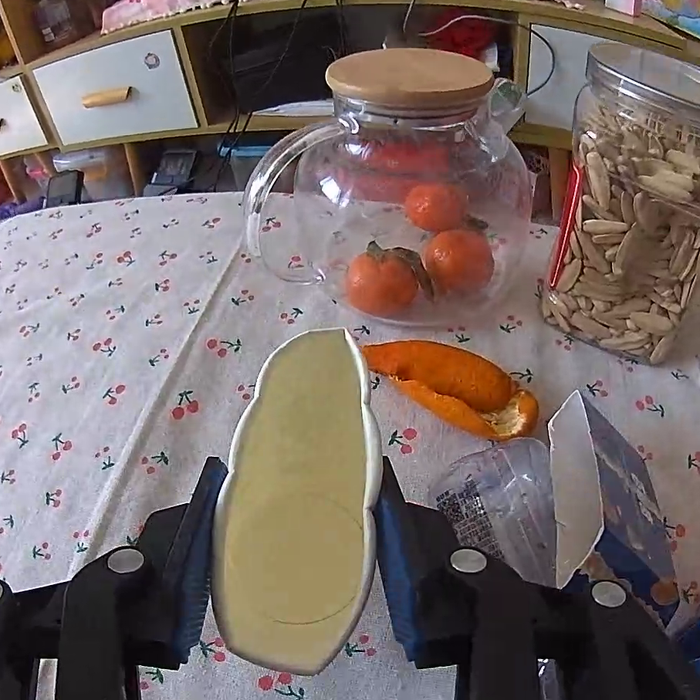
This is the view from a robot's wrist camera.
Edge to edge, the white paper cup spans 35 mm.
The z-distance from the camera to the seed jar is 167 mm.
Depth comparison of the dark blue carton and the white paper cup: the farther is the dark blue carton.
